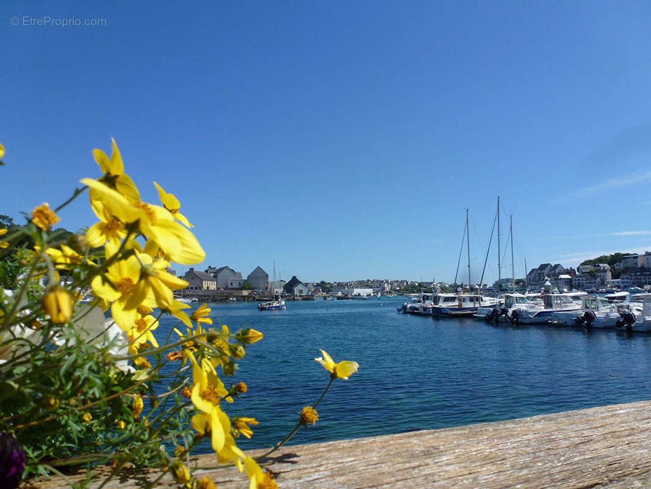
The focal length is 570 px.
Prompt: Need depth of the spot at pixel (134, 222) from the camera.
(A) 3.2 cm (B) 11.9 cm (C) 6.1 cm (D) 23.0 cm
Response: (D)

Prompt: What's the distance from my viewpoint to the flower stem at (297, 426)?
(A) 25.1 cm (B) 6.0 cm (C) 51.2 cm (D) 12.3 cm
Response: (A)

Prompt: What distance is the flower bud at (58, 305) from the camera at?
(A) 22.8 cm (B) 13.0 cm
Response: (A)

